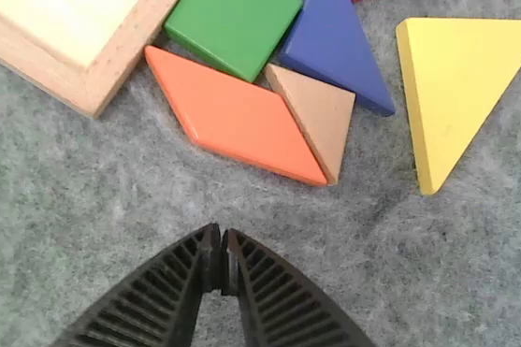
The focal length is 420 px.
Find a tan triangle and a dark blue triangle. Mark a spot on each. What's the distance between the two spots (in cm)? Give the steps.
Tan triangle: pixel (318, 116), depth ~ 14.9 cm
Dark blue triangle: pixel (336, 32), depth ~ 15.2 cm
Gap in the image plane ~ 3.1 cm
Depth gap = 15.2 - 14.9 = 0.3 cm
Straight-line distance = sqrt(gap in the image plane**2 + depth gap**2) = sqrt(3.1**2 + 0.3**2) = 3.1 cm
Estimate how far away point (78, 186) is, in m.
0.135
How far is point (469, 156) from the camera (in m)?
0.167
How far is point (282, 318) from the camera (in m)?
0.091
